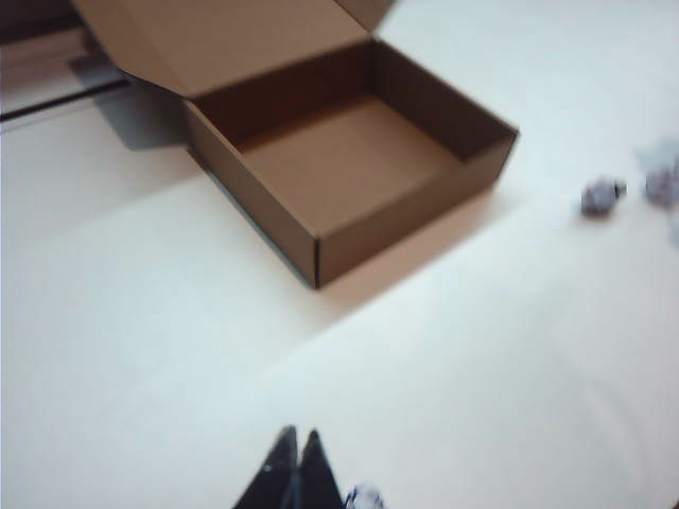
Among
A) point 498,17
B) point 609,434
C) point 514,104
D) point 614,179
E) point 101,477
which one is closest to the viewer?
point 101,477

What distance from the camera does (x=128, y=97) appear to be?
49.0 cm

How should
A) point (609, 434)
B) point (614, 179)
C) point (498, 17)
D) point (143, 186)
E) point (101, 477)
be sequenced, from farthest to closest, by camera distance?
point (498, 17) > point (614, 179) > point (143, 186) > point (609, 434) > point (101, 477)

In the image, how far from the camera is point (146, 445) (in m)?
0.29

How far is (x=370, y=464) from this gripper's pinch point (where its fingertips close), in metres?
0.21

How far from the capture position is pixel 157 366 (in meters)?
0.32

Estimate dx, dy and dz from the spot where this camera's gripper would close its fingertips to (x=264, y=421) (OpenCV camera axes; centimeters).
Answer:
(-4.3, 6.5, 20.4)

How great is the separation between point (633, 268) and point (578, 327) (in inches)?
3.33

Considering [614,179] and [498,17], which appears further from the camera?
[498,17]

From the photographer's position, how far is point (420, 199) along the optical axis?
0.36 meters

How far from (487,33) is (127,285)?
533 mm

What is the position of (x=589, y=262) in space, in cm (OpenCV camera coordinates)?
(19.6, 0.5, 39.4)

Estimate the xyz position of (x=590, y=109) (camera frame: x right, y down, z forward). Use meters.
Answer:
(0.266, -0.161, 0.532)

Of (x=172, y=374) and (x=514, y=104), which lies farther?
(x=514, y=104)

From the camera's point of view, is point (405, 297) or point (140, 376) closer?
point (140, 376)

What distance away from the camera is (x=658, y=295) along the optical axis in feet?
1.24

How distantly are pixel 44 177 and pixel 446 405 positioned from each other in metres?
0.38

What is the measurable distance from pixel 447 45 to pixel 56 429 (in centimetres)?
56.3

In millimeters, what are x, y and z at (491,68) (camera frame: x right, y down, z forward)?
(169, -222, 571)

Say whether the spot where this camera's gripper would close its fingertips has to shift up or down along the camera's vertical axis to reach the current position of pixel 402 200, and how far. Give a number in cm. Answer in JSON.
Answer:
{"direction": "up", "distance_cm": 7.7}

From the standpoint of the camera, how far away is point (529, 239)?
0.41m

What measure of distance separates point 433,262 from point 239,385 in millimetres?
175

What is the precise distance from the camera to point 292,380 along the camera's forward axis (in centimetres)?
31.6

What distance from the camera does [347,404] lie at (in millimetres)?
308

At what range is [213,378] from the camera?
314 mm

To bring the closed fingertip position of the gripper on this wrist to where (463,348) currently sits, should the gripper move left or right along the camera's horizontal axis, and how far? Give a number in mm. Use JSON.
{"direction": "right", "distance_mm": 90}

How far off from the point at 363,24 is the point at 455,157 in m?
0.17
